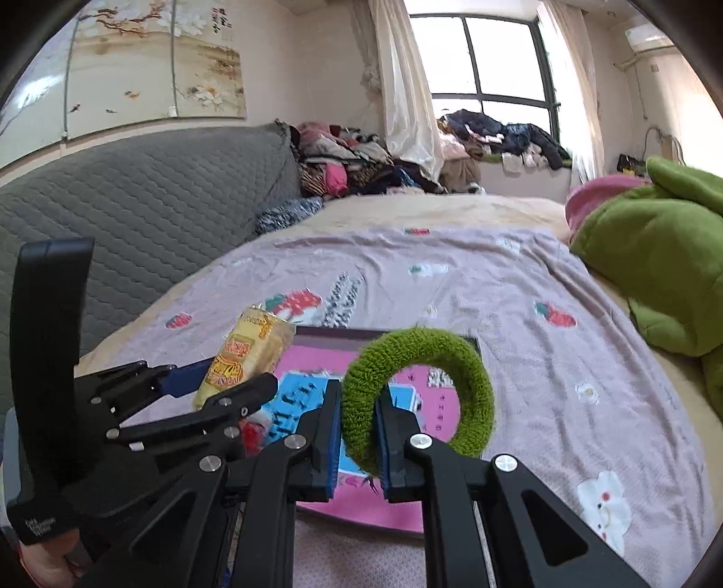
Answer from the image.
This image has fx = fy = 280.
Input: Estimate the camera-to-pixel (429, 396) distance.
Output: roughly 11.0 in
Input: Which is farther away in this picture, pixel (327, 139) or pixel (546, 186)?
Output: pixel (546, 186)
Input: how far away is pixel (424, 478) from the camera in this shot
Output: roughly 2.6 in
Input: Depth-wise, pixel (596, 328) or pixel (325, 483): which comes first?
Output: pixel (325, 483)
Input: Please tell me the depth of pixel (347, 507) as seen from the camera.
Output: roughly 7.6 in
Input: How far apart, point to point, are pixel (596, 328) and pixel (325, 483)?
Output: roughly 17.0 in
